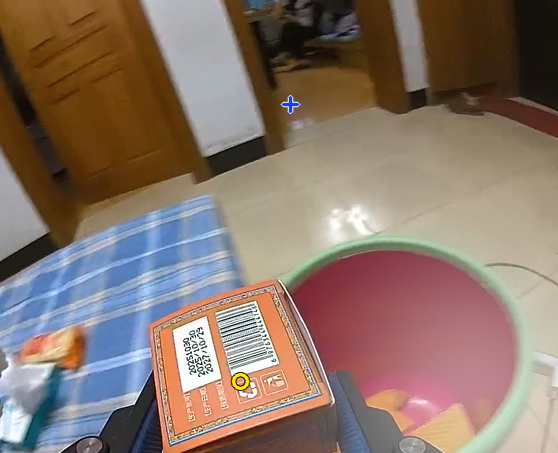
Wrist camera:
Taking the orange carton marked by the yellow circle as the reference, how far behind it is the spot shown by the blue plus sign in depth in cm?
274 centimetres
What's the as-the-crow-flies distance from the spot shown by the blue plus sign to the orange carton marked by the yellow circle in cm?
293 centimetres
